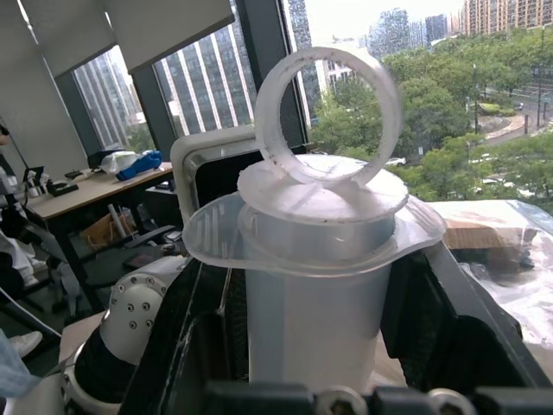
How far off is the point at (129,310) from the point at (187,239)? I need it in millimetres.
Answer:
184 mm.
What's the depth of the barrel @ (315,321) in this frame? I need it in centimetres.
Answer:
7.3 cm.
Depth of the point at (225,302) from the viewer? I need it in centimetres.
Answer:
6.5 cm.
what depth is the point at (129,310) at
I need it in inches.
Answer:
9.2 in.
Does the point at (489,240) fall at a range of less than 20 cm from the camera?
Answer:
Nope.
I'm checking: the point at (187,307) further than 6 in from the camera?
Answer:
Nope.
